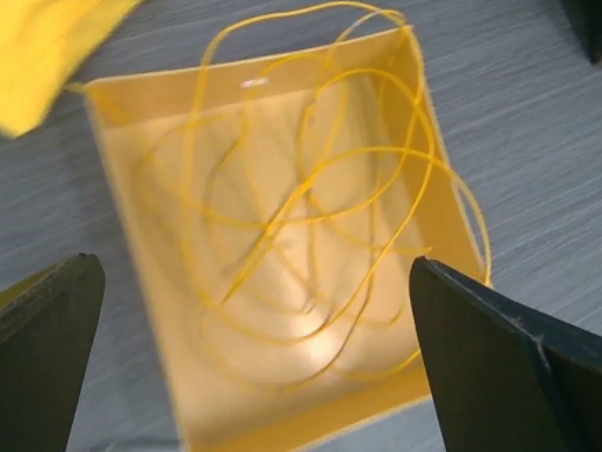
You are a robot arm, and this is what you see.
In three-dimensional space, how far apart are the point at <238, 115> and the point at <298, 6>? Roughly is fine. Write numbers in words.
nine centimetres
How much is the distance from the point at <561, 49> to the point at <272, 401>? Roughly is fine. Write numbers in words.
thirty-four centimetres
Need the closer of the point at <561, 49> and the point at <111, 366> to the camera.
the point at <111, 366>
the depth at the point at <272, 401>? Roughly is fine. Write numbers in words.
thirty-two centimetres
